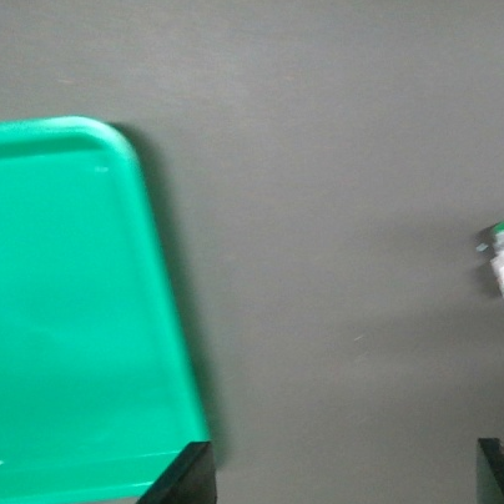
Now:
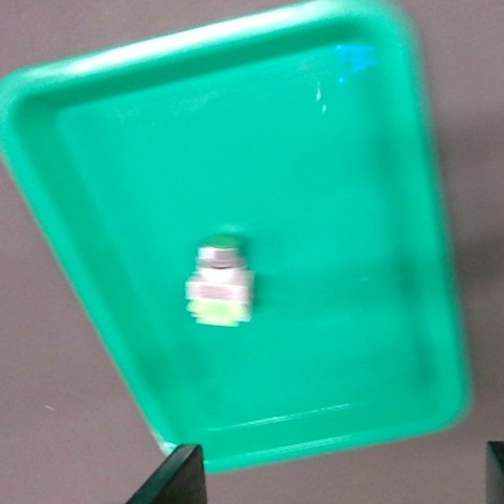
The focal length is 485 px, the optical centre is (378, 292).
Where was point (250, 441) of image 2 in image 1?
[17, 484]
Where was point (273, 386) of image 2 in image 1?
[46, 433]
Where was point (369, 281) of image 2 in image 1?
[129, 345]
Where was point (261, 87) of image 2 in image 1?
[30, 178]
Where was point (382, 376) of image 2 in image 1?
[146, 432]
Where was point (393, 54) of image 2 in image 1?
[122, 166]
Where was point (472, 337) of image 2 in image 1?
[226, 403]
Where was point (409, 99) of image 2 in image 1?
[137, 201]
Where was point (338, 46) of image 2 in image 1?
[93, 154]
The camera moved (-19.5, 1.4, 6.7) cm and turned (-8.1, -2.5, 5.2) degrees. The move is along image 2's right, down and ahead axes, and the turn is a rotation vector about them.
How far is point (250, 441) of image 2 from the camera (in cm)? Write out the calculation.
In image 1: (17, 484)
Lens distortion: small
With the camera's turn undone = (17, 484) rotated by (8.1, 2.5, -5.2) degrees = (79, 432)
Disparity in x = 79 - 250 = -171 px
Pixels from centre = 79 - 378 = -299 px
Depth = (focal length * move right - pixels from centre * move ahead) / disparity = (485 * (-19.5) - (-299) * 6.7) / (-171) = (-9457.5 - (-2003.3)) / (-171) = -7454.2 / (-171) = 43.6 cm
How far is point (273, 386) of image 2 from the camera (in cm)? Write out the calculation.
In image 1: (46, 433)
Lens distortion: small
With the camera's turn undone = (46, 433) rotated by (8.1, 2.5, -5.2) degrees = (97, 385)
Disparity in x = 97 - 273 = -176 px
Pixels from centre = 97 - 378 = -281 px
Depth = (focal length * move right - pixels from centre * move ahead) / disparity = (485 * (-19.5) - (-281) * 6.7) / (-176) = (-9457.5 - (-1882.7)) / (-176) = -7574.8 / (-176) = 43.0 cm
